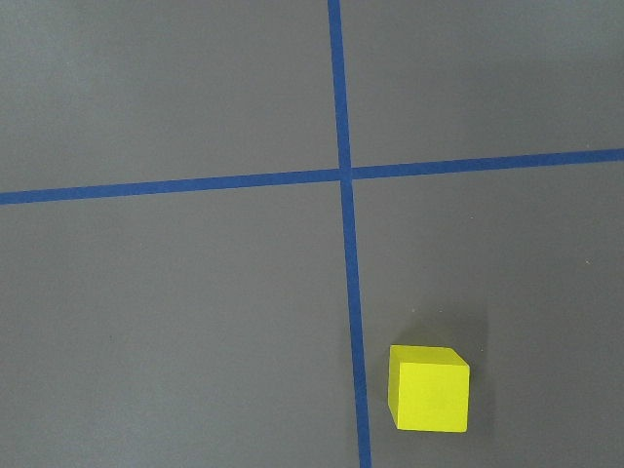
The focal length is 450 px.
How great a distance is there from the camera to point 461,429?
0.327 m

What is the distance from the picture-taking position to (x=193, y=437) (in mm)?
383

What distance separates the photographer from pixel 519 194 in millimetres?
372

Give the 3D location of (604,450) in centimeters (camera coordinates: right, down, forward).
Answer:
(24.4, 17.9, 37.4)

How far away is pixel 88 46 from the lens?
14.94 inches

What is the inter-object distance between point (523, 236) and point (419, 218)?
8.6 cm

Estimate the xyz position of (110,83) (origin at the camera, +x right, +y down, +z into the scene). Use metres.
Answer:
(-0.169, -0.128, 0.380)

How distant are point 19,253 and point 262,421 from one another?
9.91 inches

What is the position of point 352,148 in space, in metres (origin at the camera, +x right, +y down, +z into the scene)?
(0.034, -0.072, 0.375)

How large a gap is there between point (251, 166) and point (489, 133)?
0.199 metres

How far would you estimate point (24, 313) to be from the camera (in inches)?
15.15

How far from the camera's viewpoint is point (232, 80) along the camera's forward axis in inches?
14.84

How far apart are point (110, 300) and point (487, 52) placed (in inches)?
14.81

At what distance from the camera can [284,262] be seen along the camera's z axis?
1.241 ft

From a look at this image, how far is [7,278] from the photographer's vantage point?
0.385 m

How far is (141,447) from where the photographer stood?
384mm

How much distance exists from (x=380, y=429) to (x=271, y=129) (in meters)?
0.267

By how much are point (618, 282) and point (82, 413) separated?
0.463 metres
